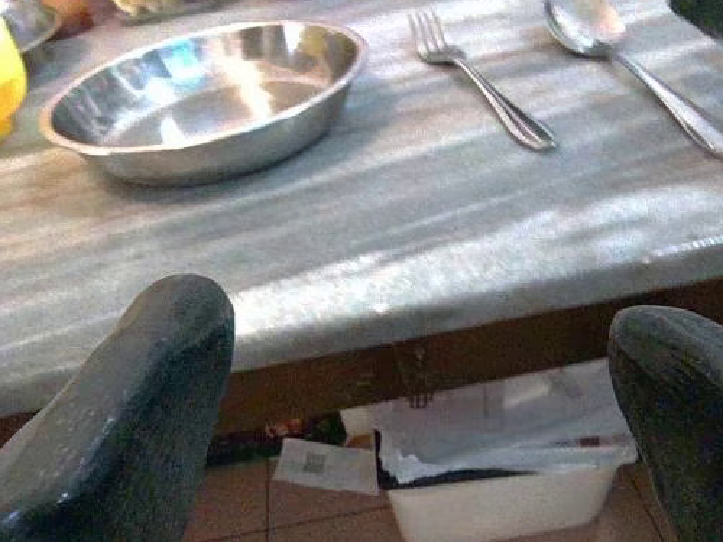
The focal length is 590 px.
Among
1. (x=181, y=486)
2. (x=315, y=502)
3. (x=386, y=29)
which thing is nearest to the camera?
(x=181, y=486)

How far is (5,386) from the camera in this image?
202mm

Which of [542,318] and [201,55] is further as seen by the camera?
[201,55]

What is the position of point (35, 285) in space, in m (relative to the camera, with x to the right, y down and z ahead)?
(-0.131, 0.006, 0.239)

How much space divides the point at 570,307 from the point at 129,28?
1.578ft

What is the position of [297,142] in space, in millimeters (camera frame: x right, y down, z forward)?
(-30, -59, 274)

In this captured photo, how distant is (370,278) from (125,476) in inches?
5.98

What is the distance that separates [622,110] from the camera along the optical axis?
0.917 feet

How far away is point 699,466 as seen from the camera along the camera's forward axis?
0.07 meters

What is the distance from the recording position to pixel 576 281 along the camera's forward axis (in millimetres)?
202

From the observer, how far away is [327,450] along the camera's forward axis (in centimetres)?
94.2

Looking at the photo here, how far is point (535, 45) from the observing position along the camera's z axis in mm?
356

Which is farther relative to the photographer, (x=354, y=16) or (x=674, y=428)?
(x=354, y=16)

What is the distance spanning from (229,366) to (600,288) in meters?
0.15

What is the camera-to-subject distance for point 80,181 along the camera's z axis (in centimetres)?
30.5

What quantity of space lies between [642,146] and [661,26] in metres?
0.16

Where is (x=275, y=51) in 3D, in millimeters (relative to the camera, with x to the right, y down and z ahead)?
(-50, -129, 348)

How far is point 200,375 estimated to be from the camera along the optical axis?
0.276 feet

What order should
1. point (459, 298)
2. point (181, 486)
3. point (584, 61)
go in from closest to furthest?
point (181, 486) < point (459, 298) < point (584, 61)

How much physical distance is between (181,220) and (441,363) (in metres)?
0.13

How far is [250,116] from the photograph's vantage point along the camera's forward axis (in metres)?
0.32

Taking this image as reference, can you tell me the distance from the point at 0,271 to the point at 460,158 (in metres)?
0.20

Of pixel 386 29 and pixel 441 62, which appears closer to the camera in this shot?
pixel 441 62
